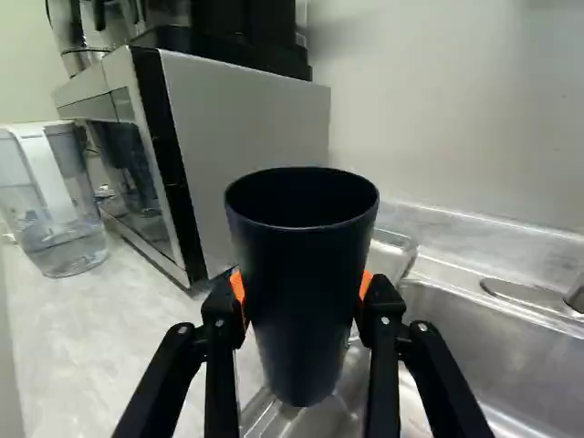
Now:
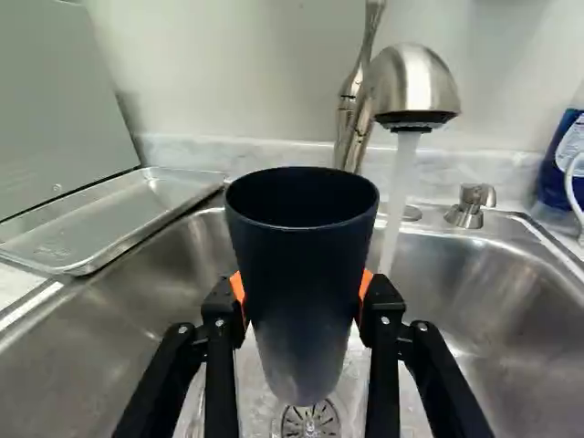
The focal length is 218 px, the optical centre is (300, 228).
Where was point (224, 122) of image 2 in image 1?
[419, 189]
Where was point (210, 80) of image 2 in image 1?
[419, 152]
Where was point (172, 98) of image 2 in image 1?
[370, 162]
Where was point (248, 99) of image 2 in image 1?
[459, 173]
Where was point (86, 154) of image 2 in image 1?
hidden
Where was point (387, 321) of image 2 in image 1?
on the gripper
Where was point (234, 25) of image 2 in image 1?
[469, 107]
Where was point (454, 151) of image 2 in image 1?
out of view
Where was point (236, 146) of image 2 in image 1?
[431, 214]
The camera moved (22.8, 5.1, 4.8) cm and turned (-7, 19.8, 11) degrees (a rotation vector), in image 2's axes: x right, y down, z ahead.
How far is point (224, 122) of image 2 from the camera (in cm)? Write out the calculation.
Match in image 1: (419, 189)
Lens distortion: small
With the camera's turn undone = (419, 189) rotated by (7, -19.8, -11) degrees = (326, 153)
Parallax in x = 326 - 224 = 102 px
Pixels from centre = 326 - 300 = 26 px
Depth = (focal length · move right - pixels from centre · move ahead) / parallax = (218 · 22.8 - 26 · 4.8) / 102 = (4970.4 - 124.8) / 102 = 4845.6 / 102 = 47.5 cm
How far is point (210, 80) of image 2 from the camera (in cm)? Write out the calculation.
Match in image 1: (419, 152)
Lens distortion: small
With the camera's turn undone = (419, 152) rotated by (7, -19.8, -11) degrees = (320, 117)
Parallax in x = 320 - 210 = 110 px
Pixels from centre = 320 - 300 = 20 px
Depth = (focal length · move right - pixels from centre · move ahead) / parallax = (218 · 22.8 - 20 · 4.8) / 110 = (4970.4 - 96) / 110 = 4874.4 / 110 = 44.3 cm
